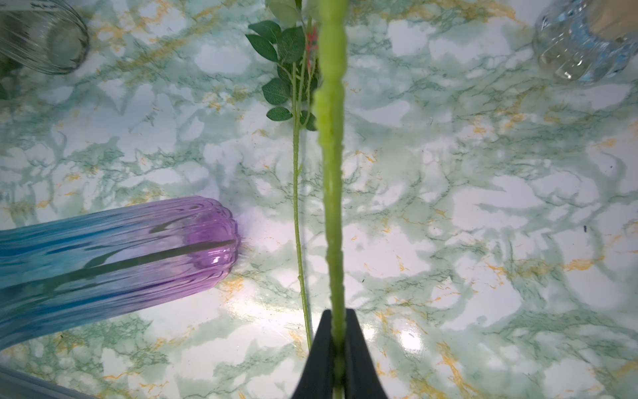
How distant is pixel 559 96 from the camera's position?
24.3cm

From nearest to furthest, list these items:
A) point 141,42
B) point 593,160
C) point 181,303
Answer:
point 593,160 < point 181,303 < point 141,42

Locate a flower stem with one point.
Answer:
[332, 173]

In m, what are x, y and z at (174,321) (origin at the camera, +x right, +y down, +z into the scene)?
(-0.209, 0.156, 0.295)

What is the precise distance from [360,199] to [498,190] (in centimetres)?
15.2

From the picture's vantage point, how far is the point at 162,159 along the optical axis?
309 mm

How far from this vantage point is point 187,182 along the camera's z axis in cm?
30.2

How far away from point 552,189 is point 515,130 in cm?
7.1

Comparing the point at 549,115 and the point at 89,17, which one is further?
the point at 89,17

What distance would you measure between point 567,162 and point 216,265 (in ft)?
1.29

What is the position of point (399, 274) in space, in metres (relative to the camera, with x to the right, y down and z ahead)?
(0.079, 0.085, 0.258)

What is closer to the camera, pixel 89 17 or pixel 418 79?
pixel 418 79

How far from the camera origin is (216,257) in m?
0.24

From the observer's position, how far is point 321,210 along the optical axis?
0.27m

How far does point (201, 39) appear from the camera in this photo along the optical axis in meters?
0.31

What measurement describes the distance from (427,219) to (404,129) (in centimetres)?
10.2

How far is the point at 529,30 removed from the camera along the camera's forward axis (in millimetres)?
250

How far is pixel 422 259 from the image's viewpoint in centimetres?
25.5
